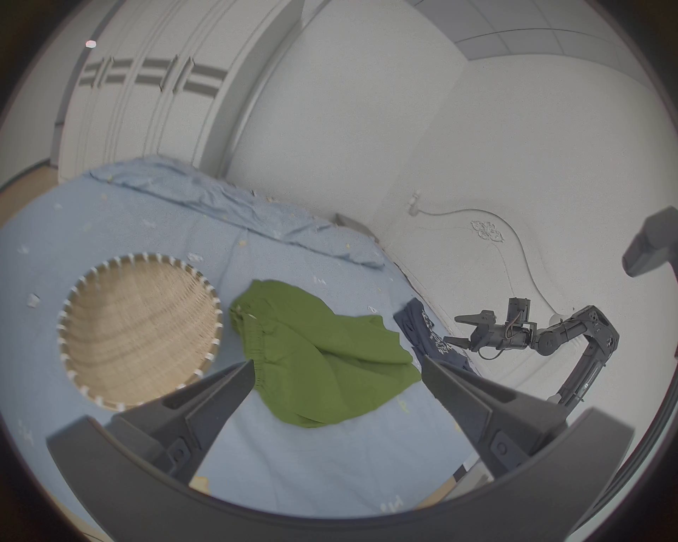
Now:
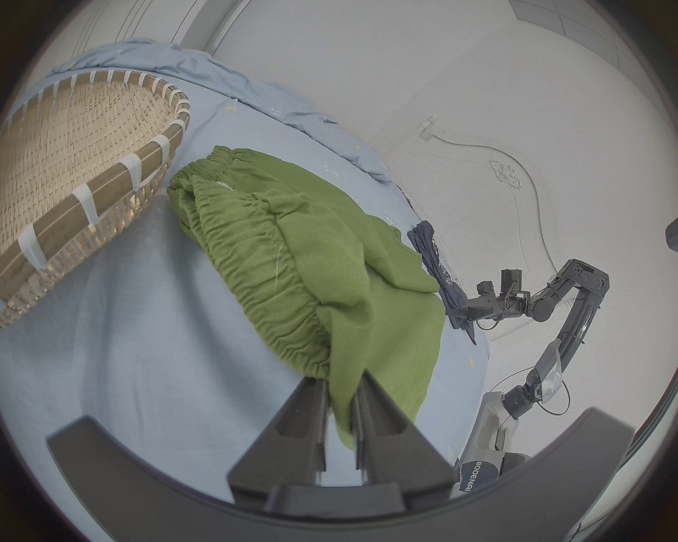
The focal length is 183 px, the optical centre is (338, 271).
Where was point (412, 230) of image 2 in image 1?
[401, 310]
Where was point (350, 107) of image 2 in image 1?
[348, 197]
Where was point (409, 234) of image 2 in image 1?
[396, 315]
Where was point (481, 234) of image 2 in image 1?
[474, 295]
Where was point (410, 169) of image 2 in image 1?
[405, 245]
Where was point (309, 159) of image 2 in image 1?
[301, 275]
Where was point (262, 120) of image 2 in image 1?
[266, 246]
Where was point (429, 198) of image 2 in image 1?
[424, 270]
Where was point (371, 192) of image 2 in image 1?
[359, 286]
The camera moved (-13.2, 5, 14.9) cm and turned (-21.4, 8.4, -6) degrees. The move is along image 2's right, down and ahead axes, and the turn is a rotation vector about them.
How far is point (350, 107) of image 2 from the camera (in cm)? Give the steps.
In image 1: (348, 197)
Lens distortion: too large to triangulate
Estimated depth: about 125.4 cm
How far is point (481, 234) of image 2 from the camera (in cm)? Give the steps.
In image 1: (474, 295)
Lens distortion: too large to triangulate
Estimated depth: about 77.5 cm
